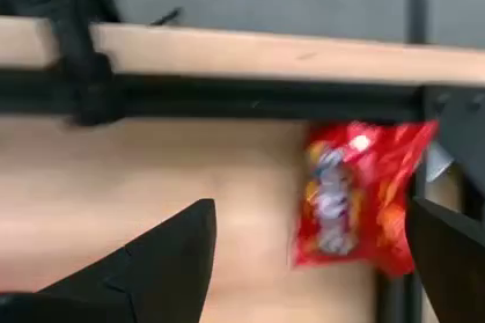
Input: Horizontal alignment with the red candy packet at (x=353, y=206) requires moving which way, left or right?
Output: Right.
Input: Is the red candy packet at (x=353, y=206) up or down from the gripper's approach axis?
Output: Down.
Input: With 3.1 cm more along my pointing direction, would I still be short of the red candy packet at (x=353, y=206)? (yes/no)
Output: Yes.
